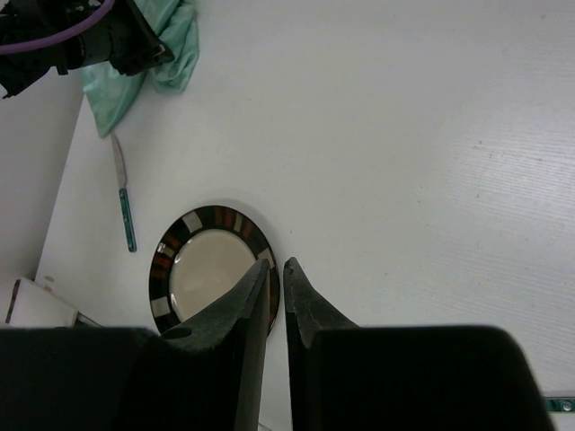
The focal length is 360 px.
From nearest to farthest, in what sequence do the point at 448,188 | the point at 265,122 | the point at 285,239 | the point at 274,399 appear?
the point at 274,399, the point at 448,188, the point at 285,239, the point at 265,122

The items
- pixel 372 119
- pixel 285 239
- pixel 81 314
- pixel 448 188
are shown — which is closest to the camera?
pixel 448 188

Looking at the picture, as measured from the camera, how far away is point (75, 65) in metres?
0.393

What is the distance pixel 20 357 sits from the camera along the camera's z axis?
3.2cm

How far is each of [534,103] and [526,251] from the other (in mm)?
150

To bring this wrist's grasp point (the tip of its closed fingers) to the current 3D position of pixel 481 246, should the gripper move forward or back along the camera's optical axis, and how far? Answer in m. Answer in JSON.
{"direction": "forward", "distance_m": 0.215}

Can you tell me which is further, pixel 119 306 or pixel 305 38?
pixel 119 306

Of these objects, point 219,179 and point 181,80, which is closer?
point 219,179

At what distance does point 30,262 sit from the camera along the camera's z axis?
2.375ft

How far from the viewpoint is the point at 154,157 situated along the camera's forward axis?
0.589m

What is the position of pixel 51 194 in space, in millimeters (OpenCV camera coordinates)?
(-486, -49, 719)

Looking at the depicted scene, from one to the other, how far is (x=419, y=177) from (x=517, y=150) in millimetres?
99

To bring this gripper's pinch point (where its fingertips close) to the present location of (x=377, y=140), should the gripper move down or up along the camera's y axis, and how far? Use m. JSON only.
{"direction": "up", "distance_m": 0.112}

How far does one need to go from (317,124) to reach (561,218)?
0.282m

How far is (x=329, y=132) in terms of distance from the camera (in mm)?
450

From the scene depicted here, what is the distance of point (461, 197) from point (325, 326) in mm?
350

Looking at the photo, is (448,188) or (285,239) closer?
(448,188)

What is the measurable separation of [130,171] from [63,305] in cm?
28.5

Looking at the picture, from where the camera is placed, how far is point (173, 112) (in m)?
0.578

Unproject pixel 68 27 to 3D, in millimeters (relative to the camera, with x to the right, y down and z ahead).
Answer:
(-232, -201, 370)

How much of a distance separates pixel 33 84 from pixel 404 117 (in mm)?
655

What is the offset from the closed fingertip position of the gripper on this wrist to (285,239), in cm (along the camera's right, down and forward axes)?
(0.0, 0.8, 31.6)

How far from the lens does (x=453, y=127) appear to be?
0.385 metres

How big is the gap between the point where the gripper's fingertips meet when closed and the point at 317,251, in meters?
0.300

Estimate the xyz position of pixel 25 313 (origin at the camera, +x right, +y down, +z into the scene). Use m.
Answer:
(-0.526, 0.191, 0.699)

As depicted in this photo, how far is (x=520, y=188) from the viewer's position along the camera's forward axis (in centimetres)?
35.3

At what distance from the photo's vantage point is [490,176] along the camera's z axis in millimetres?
366
